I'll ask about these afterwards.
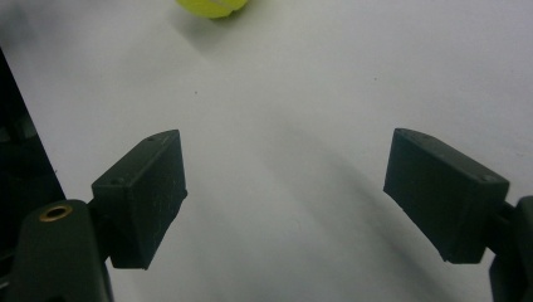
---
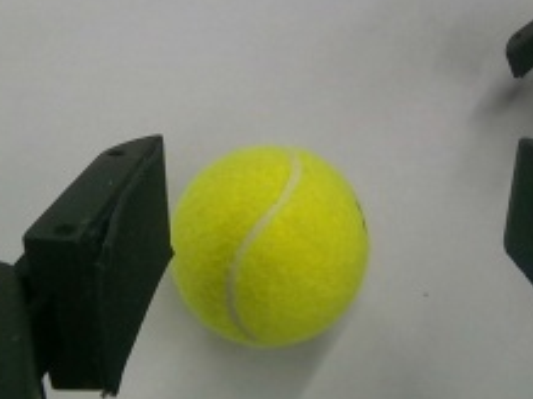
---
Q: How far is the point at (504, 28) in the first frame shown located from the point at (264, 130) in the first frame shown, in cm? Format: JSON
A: {"result_cm": 13.2}
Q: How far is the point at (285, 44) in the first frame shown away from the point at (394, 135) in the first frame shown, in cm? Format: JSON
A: {"result_cm": 10.7}
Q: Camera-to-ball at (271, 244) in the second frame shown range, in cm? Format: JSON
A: {"result_cm": 14.9}
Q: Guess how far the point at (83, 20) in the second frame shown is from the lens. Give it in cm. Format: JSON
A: {"result_cm": 24.5}
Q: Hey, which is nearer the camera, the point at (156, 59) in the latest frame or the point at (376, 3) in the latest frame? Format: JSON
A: {"result": "point at (156, 59) in the latest frame"}
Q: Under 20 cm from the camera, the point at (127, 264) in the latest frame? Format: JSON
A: {"result": true}
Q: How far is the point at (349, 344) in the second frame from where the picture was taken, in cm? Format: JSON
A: {"result_cm": 20.9}
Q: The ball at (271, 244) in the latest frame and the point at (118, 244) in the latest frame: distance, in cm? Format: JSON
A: {"result_cm": 7.6}
